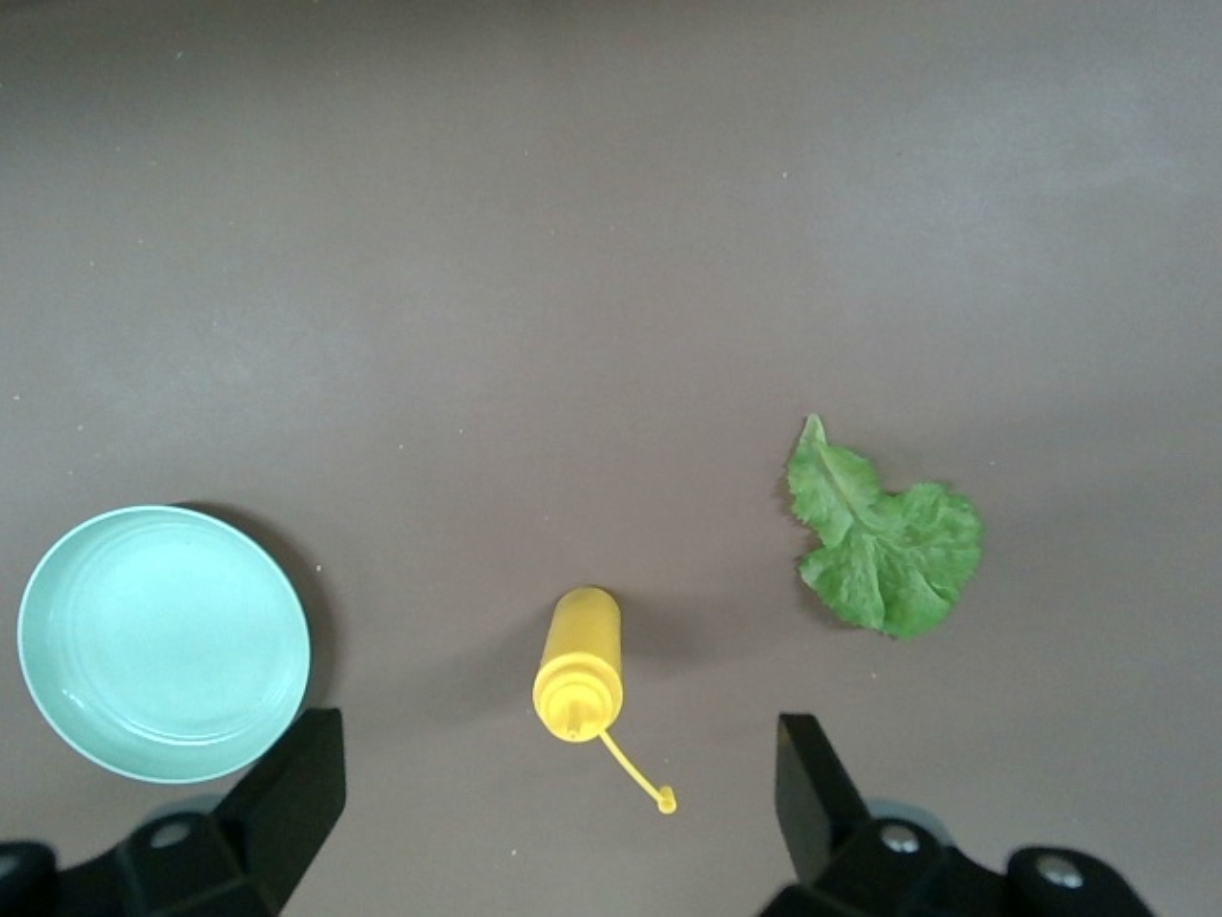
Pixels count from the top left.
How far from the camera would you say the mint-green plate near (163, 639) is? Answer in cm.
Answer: Somewhere near 52.2 cm.
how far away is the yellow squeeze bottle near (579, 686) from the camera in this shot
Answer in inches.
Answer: Around 14.9 in.
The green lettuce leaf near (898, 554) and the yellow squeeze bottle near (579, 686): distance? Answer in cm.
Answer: Close to 26.1 cm.
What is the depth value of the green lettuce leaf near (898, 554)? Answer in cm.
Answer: About 51.5 cm from the camera.
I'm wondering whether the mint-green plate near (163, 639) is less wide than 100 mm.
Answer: No.
